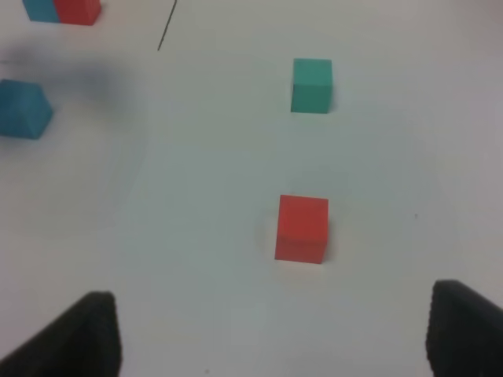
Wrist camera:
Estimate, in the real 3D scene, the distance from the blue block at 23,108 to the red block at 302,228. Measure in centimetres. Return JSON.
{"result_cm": 29.1}

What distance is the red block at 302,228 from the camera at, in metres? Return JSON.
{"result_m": 0.377}

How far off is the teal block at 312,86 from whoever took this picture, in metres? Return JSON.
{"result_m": 0.493}

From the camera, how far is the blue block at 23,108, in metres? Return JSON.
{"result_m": 0.460}

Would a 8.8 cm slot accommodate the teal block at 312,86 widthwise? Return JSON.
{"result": true}

